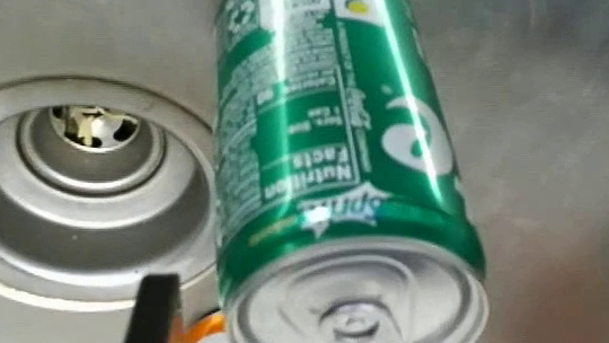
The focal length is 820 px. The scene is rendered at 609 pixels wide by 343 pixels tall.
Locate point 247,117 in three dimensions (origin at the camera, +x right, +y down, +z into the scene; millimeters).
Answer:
(-13, -12, 187)

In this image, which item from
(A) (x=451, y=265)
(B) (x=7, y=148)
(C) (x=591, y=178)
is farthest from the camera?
(B) (x=7, y=148)

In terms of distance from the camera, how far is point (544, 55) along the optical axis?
257 millimetres

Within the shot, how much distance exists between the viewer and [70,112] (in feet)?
1.055

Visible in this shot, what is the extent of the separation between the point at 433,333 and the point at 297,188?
4.5 centimetres

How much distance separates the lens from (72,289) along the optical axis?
0.324 metres

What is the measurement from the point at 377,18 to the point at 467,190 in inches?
4.32

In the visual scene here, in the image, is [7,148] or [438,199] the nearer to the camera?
[438,199]

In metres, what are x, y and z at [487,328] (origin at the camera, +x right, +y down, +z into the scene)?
(0.070, 0.061, 0.320)

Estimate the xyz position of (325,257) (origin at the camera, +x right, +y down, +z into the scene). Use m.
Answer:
(0.004, 0.017, 0.157)

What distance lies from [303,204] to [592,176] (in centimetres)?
14.9

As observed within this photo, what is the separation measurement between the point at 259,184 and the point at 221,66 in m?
0.054

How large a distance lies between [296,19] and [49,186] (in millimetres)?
166

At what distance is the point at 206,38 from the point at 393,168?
10.1cm

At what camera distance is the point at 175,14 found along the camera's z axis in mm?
238

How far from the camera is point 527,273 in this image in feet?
0.993

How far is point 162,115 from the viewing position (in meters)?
0.267

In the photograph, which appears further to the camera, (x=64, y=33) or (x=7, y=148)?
(x=7, y=148)

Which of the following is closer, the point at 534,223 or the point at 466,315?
the point at 466,315

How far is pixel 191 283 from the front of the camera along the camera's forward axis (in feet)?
1.085

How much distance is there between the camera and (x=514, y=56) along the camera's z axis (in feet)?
0.846

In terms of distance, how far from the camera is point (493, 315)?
31.6 centimetres

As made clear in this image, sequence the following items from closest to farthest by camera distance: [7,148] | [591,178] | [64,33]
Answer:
1. [64,33]
2. [591,178]
3. [7,148]
